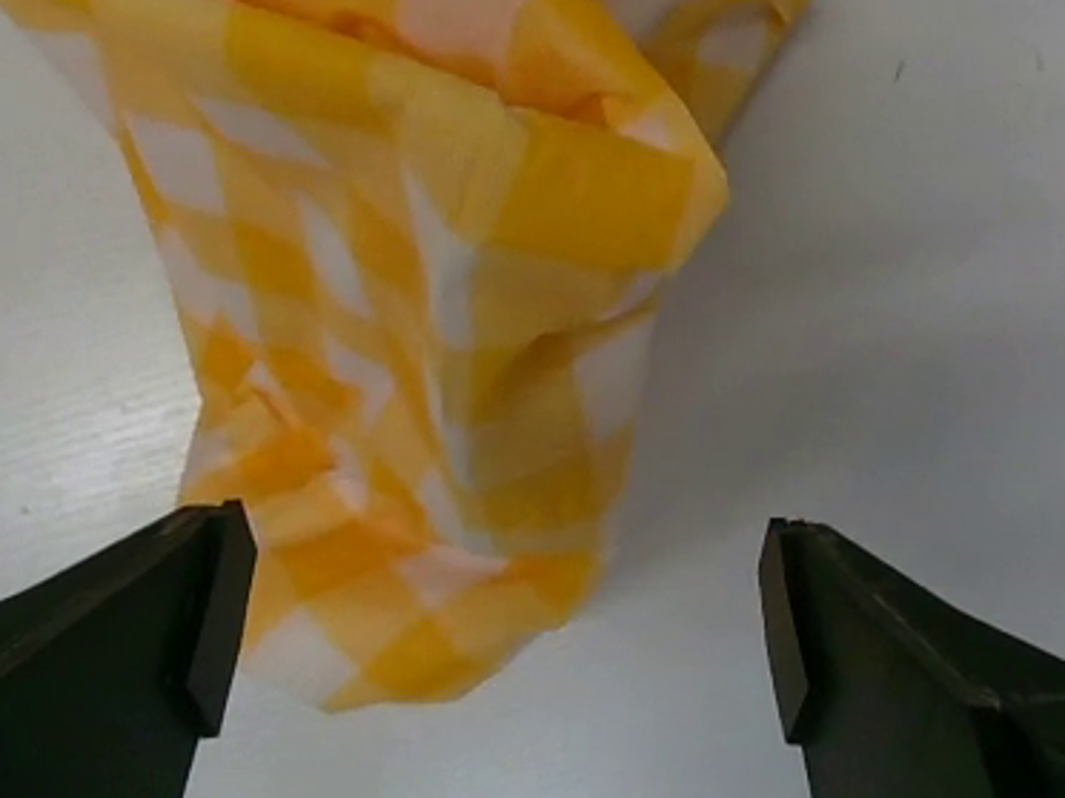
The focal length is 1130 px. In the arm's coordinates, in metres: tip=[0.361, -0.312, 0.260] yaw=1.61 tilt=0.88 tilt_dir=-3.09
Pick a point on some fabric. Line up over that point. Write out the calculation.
Fabric: pixel (413, 1)
Spot straight below the gripper: (525, 490)
Error right in the picture ~ -0.016 m
Error up in the picture ~ 0.081 m
Picture right, in the arm's axes = (cos(yaw), sin(yaw)) = (cos(1.61), sin(1.61)) = (-0.039, 0.999)
Picture up, in the arm's axes = (-sin(yaw), cos(yaw)) = (-0.999, -0.039)
Move = error right * picture right + error up * picture up = -0.016 * (-0.039, 0.999) + 0.081 * (-0.999, -0.039) = (-0.080, -0.019) m
Goal = tip + move = (0.361, -0.312) + (-0.080, -0.019) = (0.281, -0.331) m
Length of the move = sqrt((-0.080)**2 + (-0.019)**2) = 0.082 m
Already lined up (within 0.02 m)? 0.082 >= 0.02, so no
